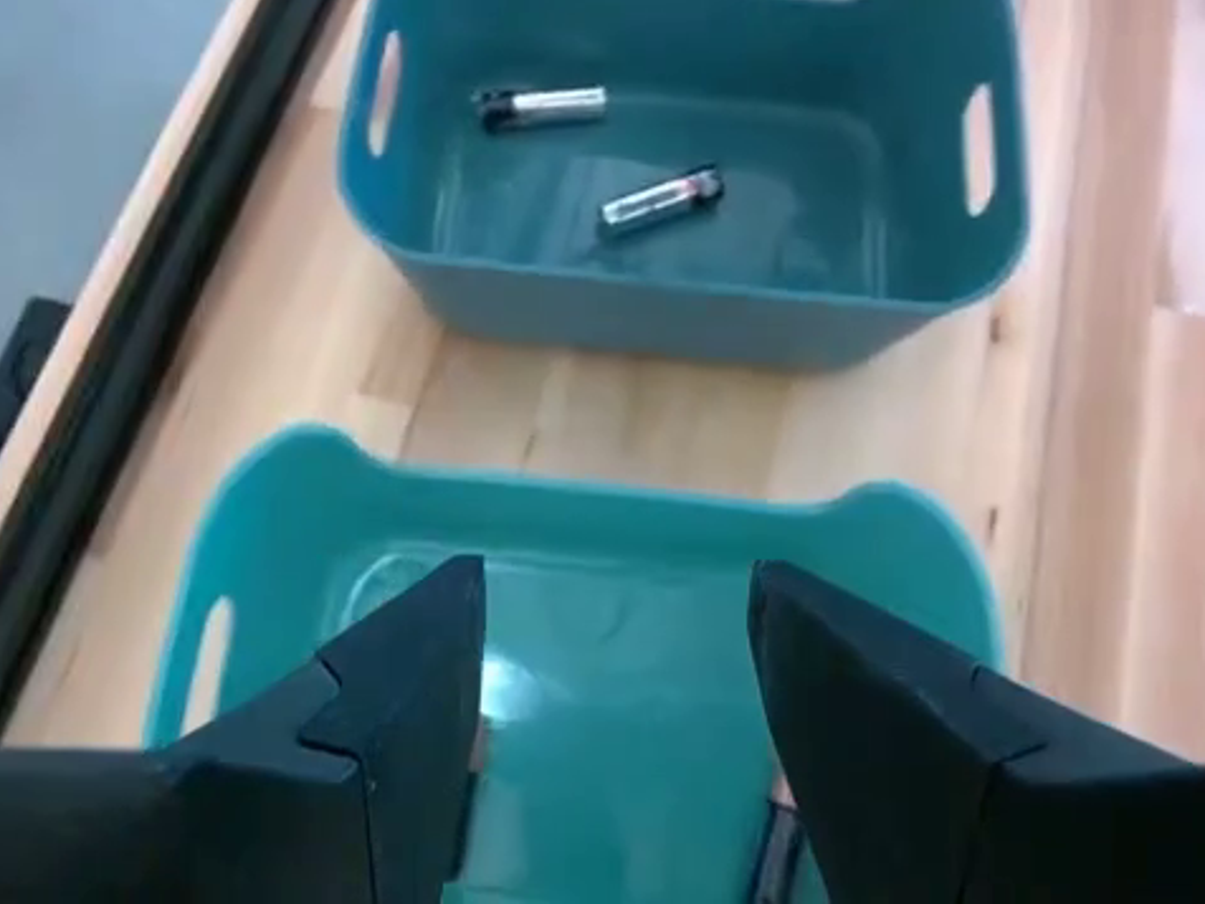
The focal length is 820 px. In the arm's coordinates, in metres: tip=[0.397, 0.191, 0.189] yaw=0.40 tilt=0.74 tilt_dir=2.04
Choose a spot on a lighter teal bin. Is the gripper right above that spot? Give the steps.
Lighter teal bin: at (626, 776)
Where the gripper would land: (620, 715)
Offset right in the image ~ 0.001 m
Offset up in the image ~ -0.018 m
Image right, in the arm's axes = (cos(yaw), sin(yaw)) = (cos(0.40), sin(0.40)) = (0.921, 0.389)
Image up, in the arm's axes = (-sin(yaw), cos(yaw)) = (-0.389, 0.921)
Move = offset right * image right + offset up * image up = 0.001 * (0.921, 0.389) + (-0.018) * (-0.389, 0.921) = (0.008, -0.016) m
Goal = tip + move = (0.397, 0.191) + (0.008, -0.016) = (0.405, 0.175) m
Distance to move = sqrt(0.008**2 + (-0.016)**2) = 0.018 m
Lined up (within 0.02 m)? 0.018 < 0.02, so yes
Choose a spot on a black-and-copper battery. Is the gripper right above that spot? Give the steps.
Black-and-copper battery: at (682, 196)
Where the gripper would land: (620, 715)
Offset right in the image ~ 0.030 m
Offset up in the image ~ 0.190 m
Image right, in the arm's axes = (cos(yaw), sin(yaw)) = (cos(0.40), sin(0.40)) = (0.921, 0.389)
Image up, in the arm's axes = (-sin(yaw), cos(yaw)) = (-0.389, 0.921)
Move = offset right * image right + offset up * image up = 0.030 * (0.921, 0.389) + 0.190 * (-0.389, 0.921) = (-0.046, 0.187) m
Goal = tip + move = (0.397, 0.191) + (-0.046, 0.187) = (0.351, 0.378) m
Distance to move = sqrt((-0.046)**2 + 0.187**2) = 0.193 m
Lined up (within 0.02 m)? 0.193 >= 0.02, so no
